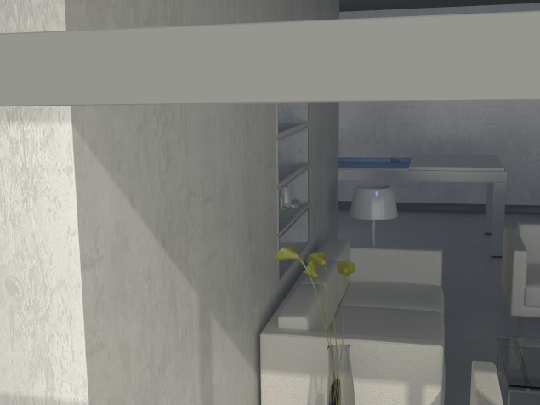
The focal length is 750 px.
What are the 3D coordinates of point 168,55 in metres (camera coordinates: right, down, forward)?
(-0.07, -0.09, 0.49)

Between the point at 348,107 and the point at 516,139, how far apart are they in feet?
6.78

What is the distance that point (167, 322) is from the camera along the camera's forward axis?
2289 millimetres

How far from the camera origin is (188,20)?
2419mm

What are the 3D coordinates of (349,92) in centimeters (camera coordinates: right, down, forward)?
(5, -7, 47)

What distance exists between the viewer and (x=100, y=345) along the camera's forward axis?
1819 millimetres

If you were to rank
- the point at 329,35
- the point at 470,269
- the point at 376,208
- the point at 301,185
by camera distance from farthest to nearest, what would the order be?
the point at 470,269, the point at 376,208, the point at 301,185, the point at 329,35

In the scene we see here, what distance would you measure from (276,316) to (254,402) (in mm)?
425

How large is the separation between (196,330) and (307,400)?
1.05 meters

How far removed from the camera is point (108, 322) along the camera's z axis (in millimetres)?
1862

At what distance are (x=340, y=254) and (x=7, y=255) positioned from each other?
3.09m

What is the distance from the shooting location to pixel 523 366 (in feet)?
13.4

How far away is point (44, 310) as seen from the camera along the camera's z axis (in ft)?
5.72

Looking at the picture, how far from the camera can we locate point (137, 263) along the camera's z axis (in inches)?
80.3

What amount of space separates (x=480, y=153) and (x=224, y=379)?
719 centimetres

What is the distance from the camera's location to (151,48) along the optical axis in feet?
1.60

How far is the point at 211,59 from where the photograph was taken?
482 millimetres

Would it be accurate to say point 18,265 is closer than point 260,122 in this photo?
Yes

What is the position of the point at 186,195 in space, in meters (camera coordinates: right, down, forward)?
(-0.27, -0.02, 2.44)

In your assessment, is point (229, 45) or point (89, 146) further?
point (89, 146)

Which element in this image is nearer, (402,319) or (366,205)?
(402,319)

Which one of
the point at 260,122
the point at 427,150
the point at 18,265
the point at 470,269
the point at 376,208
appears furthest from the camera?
the point at 427,150

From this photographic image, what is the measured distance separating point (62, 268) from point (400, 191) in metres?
8.30
